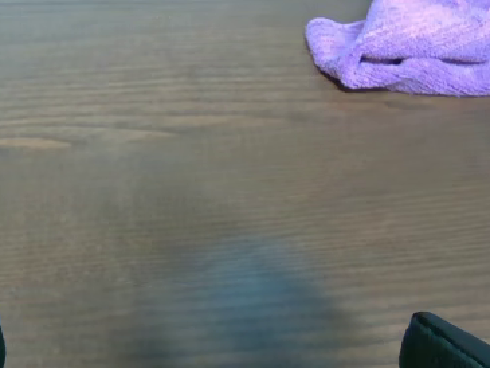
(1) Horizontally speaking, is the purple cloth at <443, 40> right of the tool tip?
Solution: yes
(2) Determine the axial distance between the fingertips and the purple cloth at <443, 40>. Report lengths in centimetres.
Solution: About 27.6cm.
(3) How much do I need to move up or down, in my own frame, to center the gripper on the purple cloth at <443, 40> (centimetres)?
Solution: That's 2.2cm up, gripper frame.
